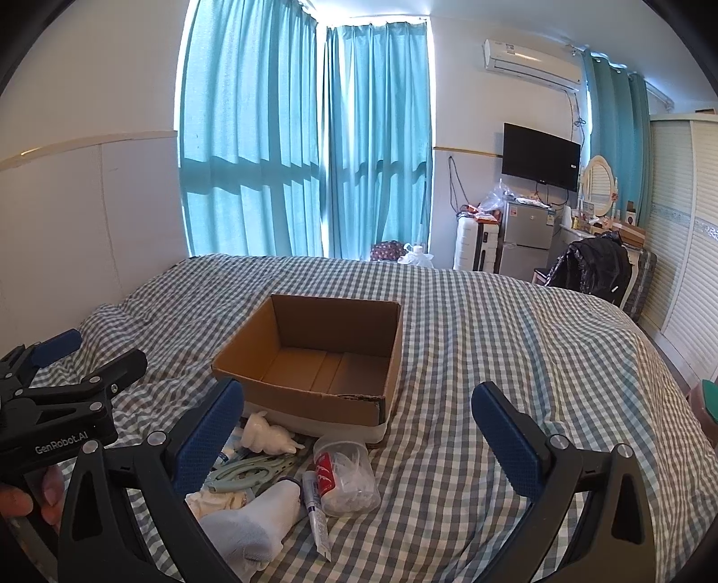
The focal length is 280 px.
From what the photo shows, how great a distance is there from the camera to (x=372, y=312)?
42.5cm

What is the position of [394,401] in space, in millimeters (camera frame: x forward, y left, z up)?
(379, -52, -144)

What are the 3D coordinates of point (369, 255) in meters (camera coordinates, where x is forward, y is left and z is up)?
(2.537, -0.106, 0.423)

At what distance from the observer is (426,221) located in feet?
7.35

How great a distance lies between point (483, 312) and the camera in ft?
1.74

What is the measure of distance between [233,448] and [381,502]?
0.19m

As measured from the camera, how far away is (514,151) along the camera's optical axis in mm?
1669

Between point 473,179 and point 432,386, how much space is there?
2.06 metres

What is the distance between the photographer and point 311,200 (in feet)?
6.78

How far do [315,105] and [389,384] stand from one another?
2.31 m

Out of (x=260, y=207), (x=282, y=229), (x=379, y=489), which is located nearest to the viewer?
(x=379, y=489)

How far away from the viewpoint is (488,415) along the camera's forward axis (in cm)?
9.2

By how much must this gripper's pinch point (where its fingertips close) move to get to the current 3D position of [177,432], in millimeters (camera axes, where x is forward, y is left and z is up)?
(-62, 59, -5)

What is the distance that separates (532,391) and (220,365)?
0.45 m

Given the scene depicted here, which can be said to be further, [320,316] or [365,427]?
[320,316]

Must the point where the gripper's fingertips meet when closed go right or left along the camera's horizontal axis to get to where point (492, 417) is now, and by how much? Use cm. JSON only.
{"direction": "right", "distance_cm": 4.9}

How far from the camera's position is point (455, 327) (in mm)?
495

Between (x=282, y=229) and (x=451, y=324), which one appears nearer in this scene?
(x=451, y=324)

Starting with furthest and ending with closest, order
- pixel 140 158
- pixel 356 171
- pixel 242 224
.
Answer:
pixel 356 171 → pixel 242 224 → pixel 140 158

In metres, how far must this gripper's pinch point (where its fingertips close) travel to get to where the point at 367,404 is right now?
0.15

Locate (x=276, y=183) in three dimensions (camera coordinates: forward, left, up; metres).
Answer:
(1.497, 0.488, 0.704)

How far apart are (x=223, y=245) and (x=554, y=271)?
162.7 cm

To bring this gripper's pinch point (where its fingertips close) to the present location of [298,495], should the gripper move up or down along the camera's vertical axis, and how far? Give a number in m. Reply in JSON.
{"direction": "down", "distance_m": 0.156}

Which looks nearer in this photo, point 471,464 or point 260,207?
point 471,464

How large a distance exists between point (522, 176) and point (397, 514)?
2312 millimetres

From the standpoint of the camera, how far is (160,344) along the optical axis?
0.48 m

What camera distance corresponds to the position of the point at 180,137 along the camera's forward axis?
75.9 cm
